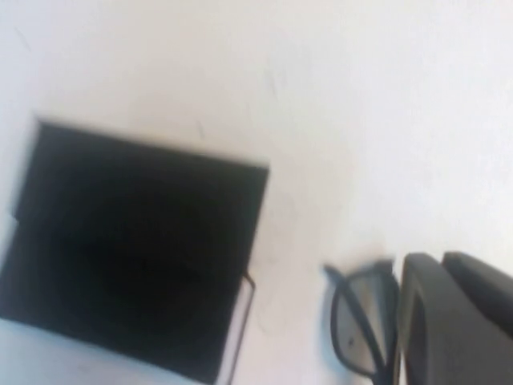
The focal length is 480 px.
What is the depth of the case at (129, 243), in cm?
31.0
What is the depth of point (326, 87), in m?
0.360
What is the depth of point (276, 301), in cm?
32.2
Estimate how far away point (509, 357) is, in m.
0.073
